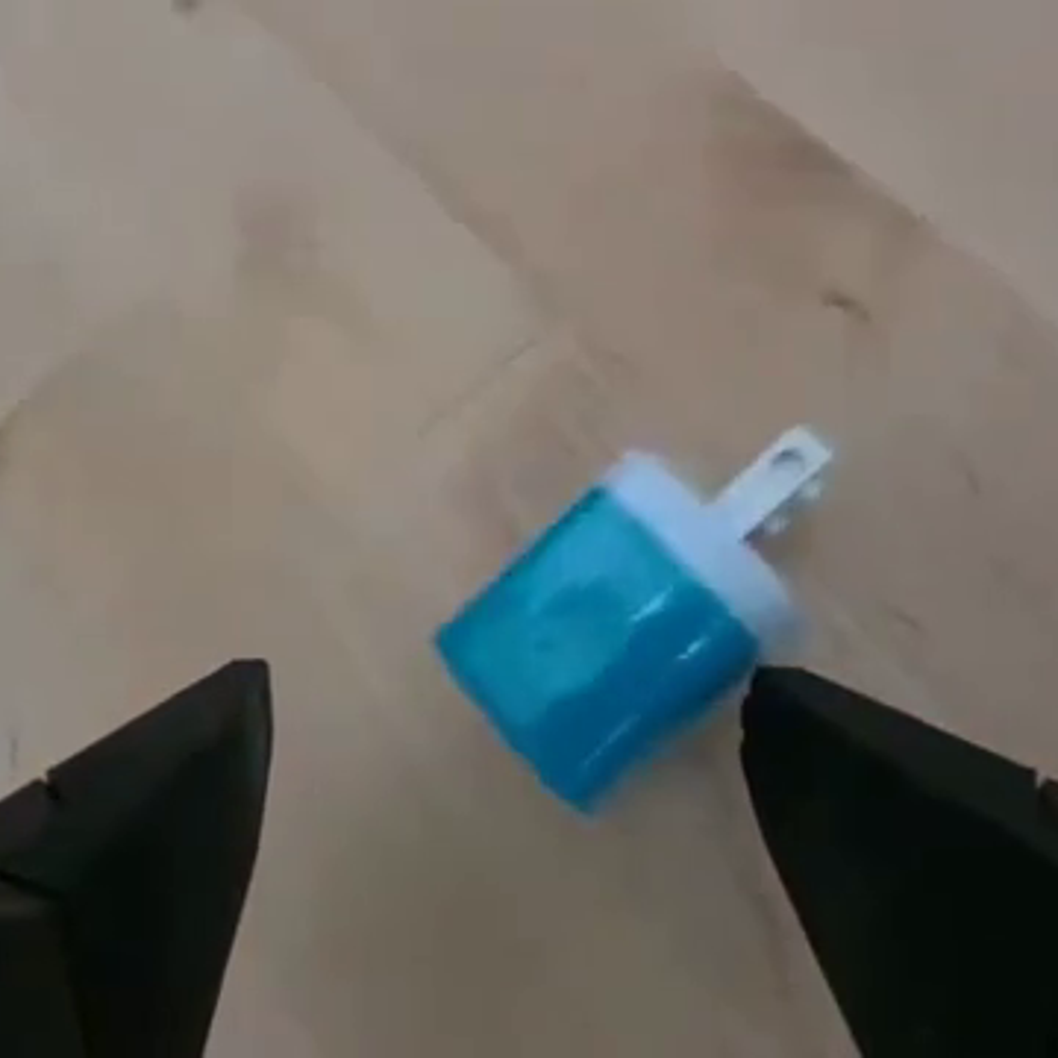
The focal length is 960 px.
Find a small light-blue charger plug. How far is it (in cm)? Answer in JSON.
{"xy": [589, 653], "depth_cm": 9.6}
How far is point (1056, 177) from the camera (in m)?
0.123
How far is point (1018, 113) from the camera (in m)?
0.126
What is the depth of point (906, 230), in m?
0.127
